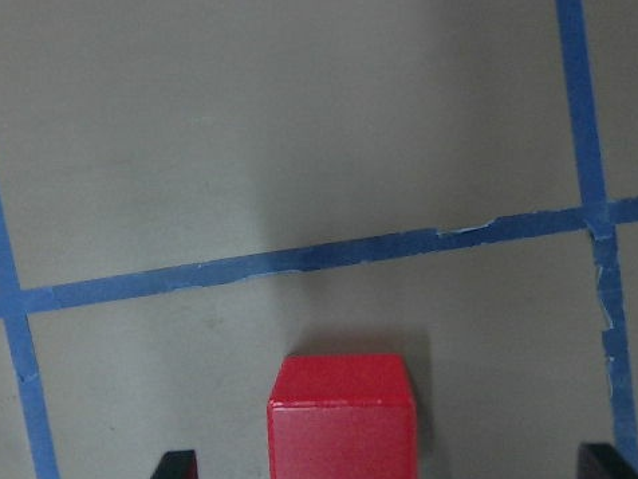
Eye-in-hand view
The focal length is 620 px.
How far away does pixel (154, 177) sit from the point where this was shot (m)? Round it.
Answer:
0.25 m, roughly.
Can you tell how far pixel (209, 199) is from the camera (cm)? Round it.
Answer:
Approximately 25 cm.
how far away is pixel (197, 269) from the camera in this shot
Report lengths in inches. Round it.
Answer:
Estimated at 10 in.
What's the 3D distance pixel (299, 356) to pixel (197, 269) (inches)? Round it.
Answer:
Best guess: 2 in.
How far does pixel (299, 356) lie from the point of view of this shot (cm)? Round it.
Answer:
Depth: 25 cm.
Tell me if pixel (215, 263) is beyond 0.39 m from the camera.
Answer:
nope
